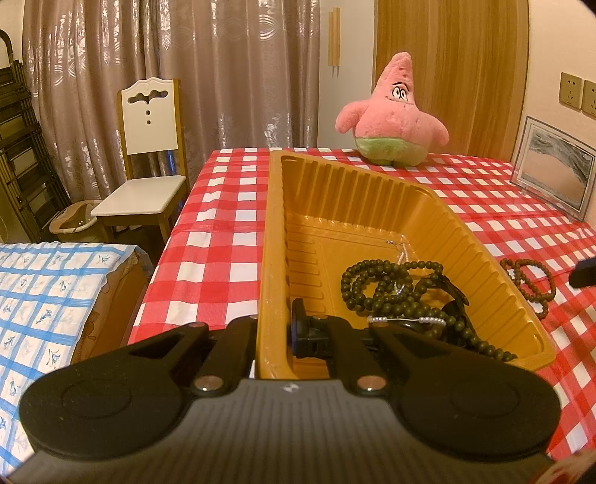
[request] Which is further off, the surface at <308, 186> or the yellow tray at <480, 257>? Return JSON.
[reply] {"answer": "surface at <308, 186>"}
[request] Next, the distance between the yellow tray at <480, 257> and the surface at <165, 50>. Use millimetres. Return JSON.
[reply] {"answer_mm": 1490}
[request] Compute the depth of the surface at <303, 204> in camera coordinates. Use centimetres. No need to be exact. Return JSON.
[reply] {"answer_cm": 31}
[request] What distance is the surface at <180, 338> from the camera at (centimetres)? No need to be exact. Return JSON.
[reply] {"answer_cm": 8}
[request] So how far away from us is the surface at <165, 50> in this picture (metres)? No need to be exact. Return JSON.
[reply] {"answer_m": 1.05}
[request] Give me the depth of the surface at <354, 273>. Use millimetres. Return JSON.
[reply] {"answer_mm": 238}
